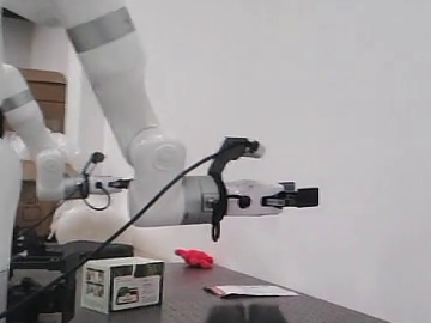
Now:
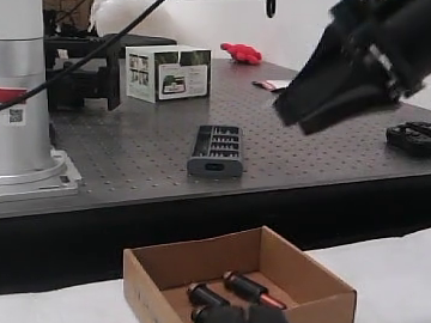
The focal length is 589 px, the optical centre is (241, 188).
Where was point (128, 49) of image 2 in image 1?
[86, 263]
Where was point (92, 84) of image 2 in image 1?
[48, 299]
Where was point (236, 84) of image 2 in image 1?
[188, 290]
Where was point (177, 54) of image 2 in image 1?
[132, 267]
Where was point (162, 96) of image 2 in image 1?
[115, 306]
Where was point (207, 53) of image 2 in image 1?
[160, 264]
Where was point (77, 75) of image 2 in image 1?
[34, 292]
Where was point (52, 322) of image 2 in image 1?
out of view
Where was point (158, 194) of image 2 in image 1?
out of view
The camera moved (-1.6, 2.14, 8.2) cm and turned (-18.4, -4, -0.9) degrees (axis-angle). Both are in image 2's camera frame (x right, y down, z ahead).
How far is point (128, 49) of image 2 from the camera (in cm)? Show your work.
Match in image 1: (86, 263)
Lens distortion: small
Without the rotation = (86, 263) rotated by (18.4, 4, 0.9) degrees = (128, 70)
Shift in y = 70 − 49 = 21 px
Pixels from centre = 70 − 188 = -118 px
Depth = (focal length × move down − pixels from centre × move ahead) ÷ shift = (589 × 2.14 − (-118) × 8.2) ÷ 21 = (1260.46 − (-967.6)) ÷ 21 = 2228.06 ÷ 21 = 106.1 cm
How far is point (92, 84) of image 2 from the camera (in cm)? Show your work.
Match in image 1: (48, 299)
Lens distortion: small
Without the rotation = (48, 299) rotated by (18.4, 4, 0.9) degrees = (94, 105)
Shift in y = 105 − 84 = 21 px
Pixels from centre = 105 − 188 = -83 px
Depth = (focal length × move down − pixels from centre × move ahead) ÷ shift = (589 × 2.14 − (-83) × 8.2) ÷ 21 = (1260.46 − (-680.6)) ÷ 21 = 1941.06 ÷ 21 = 92.4 cm
